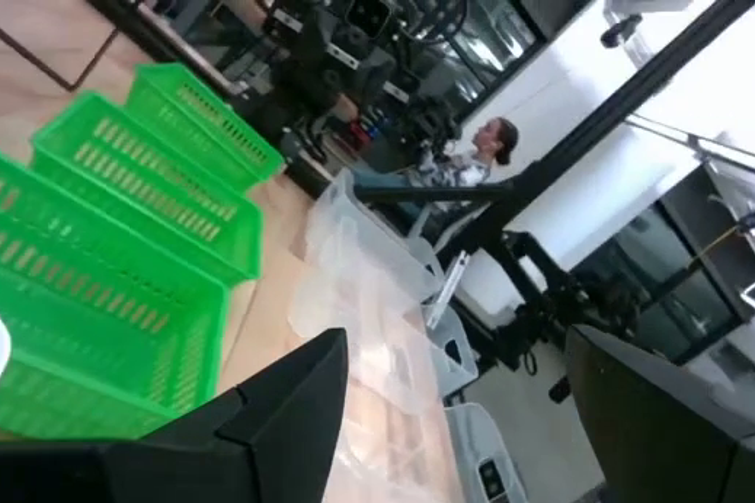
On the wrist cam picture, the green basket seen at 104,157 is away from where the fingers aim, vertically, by one centimetre up.
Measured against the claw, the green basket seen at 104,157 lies left.
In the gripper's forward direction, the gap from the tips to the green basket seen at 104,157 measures twenty-eight centimetres.
